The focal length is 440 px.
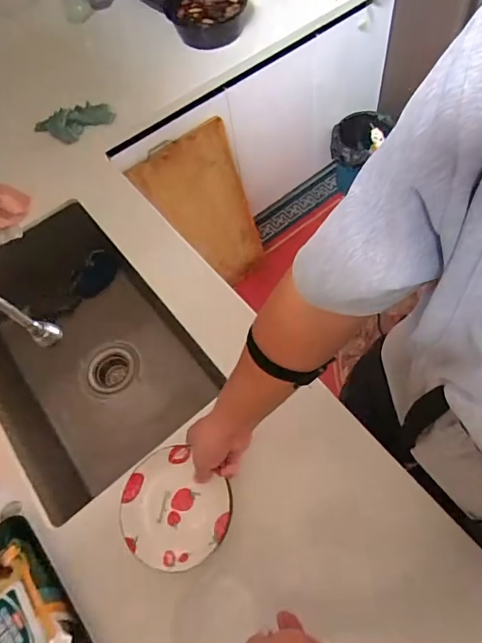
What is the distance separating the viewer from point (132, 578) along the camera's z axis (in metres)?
0.788

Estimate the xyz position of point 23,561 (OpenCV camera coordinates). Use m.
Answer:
(-0.302, 0.332, 0.670)

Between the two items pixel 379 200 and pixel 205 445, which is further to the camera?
pixel 205 445

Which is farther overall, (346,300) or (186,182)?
(186,182)

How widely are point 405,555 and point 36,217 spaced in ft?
3.407

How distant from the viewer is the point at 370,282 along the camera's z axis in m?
0.359

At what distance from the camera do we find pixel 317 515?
0.874 meters

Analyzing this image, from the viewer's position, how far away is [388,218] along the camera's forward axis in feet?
1.067

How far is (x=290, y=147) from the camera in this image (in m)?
1.864

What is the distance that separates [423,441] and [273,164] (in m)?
1.594

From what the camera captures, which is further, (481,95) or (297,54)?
(297,54)

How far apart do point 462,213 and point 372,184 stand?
104 millimetres

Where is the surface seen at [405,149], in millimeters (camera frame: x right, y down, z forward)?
(114, -120, 293)

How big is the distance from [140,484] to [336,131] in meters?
1.614

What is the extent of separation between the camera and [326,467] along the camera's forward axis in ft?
2.941

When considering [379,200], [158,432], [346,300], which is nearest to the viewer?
[379,200]

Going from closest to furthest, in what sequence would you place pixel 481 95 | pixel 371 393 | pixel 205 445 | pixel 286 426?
1. pixel 481 95
2. pixel 205 445
3. pixel 371 393
4. pixel 286 426

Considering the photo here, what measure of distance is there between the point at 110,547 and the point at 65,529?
83mm

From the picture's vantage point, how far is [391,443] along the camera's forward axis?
0.732 m

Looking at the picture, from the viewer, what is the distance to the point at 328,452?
0.900m

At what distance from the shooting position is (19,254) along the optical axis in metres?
1.078

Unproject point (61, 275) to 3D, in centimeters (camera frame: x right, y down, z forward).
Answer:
(-45.3, -12.1, 115.0)

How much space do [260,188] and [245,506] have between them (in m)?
1.424
